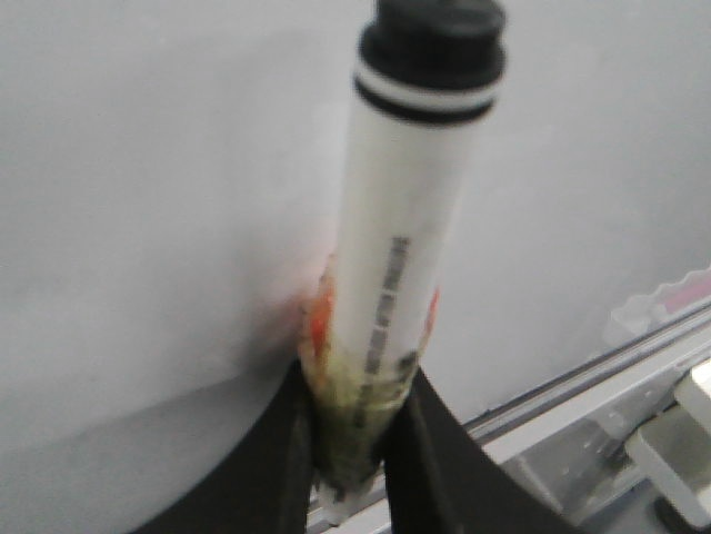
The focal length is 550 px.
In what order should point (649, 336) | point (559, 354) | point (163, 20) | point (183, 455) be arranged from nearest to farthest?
point (163, 20) < point (183, 455) < point (559, 354) < point (649, 336)

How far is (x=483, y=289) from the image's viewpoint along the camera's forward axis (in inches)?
5.74

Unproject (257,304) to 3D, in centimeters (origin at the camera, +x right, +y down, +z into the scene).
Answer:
(-1.9, 1.1, 10.4)

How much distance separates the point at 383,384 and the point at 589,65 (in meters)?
0.073

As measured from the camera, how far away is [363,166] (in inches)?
2.38

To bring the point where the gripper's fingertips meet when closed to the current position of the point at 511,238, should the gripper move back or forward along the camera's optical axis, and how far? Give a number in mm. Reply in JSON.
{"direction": "forward", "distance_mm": 19}

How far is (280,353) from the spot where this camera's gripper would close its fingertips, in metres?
0.019

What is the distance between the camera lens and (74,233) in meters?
0.075

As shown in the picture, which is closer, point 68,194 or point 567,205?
point 68,194

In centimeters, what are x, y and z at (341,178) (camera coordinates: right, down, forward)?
(-0.3, -1.1, 9.3)

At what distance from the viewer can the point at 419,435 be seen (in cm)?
8.4

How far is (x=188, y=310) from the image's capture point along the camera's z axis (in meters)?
0.095

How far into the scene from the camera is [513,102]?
10.3 centimetres

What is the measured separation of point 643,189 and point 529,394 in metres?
0.104

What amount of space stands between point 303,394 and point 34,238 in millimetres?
48

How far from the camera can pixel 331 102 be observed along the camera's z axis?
0.270 ft

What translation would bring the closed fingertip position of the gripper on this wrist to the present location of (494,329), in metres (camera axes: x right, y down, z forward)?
(0.043, -0.007, 0.051)

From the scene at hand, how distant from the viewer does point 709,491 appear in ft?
1.487

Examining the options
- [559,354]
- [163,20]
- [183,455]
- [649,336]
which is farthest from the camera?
[649,336]

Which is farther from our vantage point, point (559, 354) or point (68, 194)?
point (559, 354)

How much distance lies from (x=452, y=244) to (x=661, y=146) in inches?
2.61

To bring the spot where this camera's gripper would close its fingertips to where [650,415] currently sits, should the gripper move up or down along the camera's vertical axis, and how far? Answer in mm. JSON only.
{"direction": "down", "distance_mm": 115}

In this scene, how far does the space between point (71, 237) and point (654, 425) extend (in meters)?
0.531

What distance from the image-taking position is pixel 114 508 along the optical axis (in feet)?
0.408

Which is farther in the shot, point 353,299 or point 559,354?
point 559,354

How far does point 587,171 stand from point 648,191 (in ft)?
0.123

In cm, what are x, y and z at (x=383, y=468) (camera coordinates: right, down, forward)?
(0.6, 4.5, 11.1)
